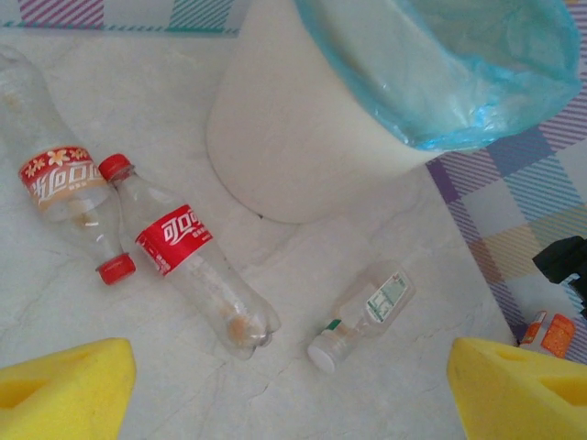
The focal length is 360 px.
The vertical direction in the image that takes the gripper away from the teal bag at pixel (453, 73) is down.
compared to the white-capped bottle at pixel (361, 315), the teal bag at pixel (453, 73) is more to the right in this shot.
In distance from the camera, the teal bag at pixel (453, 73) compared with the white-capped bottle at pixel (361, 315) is closer.
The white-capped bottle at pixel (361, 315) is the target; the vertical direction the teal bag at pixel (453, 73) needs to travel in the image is down.
